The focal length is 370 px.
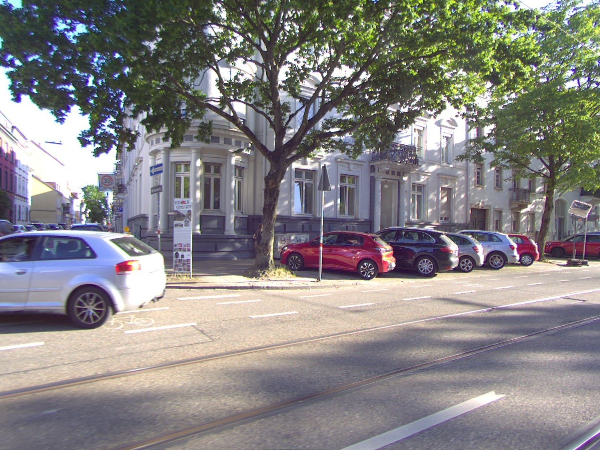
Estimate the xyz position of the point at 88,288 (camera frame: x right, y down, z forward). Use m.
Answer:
(-3.21, 0.92, 5.50)

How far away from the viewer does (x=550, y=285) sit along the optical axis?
34.7 ft

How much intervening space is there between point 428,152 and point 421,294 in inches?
657

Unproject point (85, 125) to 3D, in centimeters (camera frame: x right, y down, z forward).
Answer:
(-644, -287, 1089)

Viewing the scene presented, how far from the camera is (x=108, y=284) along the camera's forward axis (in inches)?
215

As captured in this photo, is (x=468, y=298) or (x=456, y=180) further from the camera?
(x=456, y=180)

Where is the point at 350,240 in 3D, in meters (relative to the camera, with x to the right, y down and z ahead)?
(1.65, 0.48, 12.20)

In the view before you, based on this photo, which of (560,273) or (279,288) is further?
(560,273)

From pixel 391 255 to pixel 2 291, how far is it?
10.3 m

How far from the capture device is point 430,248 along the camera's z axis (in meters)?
13.2

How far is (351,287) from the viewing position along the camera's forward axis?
9700 mm

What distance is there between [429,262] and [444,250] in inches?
25.4

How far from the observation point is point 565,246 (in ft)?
82.3

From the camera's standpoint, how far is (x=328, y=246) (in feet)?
40.4

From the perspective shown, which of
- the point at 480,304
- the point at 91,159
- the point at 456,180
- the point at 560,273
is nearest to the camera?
the point at 480,304

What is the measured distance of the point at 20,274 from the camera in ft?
17.4

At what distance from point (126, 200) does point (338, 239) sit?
26297mm

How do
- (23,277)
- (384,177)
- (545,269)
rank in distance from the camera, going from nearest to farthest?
(23,277)
(545,269)
(384,177)

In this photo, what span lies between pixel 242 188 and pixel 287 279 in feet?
26.4

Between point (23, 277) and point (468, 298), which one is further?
point (468, 298)

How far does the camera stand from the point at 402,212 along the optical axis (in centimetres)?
2169

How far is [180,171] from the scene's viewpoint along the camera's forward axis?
15.8 meters

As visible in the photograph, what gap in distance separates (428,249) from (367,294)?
550 cm
